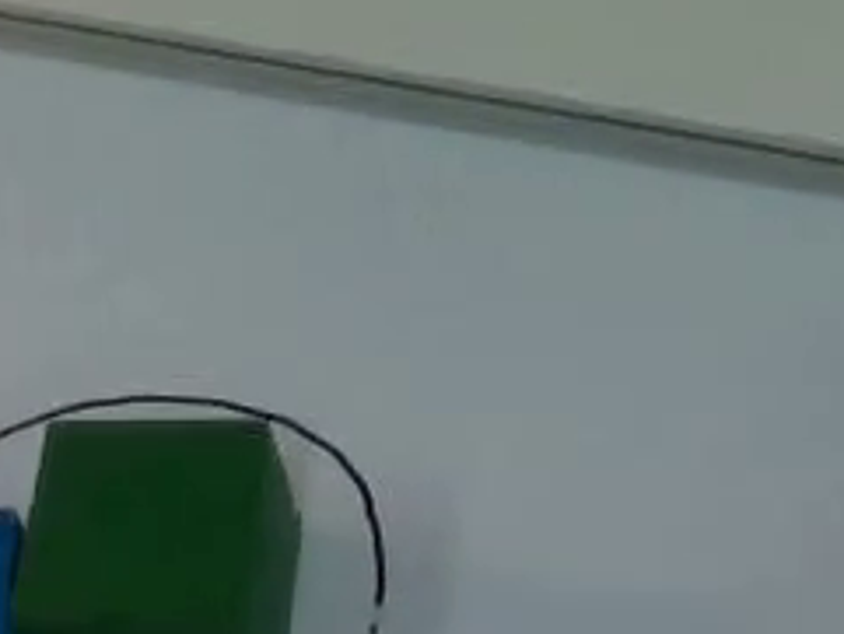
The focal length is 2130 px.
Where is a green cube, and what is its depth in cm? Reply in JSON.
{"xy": [152, 597], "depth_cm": 43.9}
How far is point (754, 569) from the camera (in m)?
0.490
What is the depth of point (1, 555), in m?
0.446
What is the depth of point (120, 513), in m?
0.452
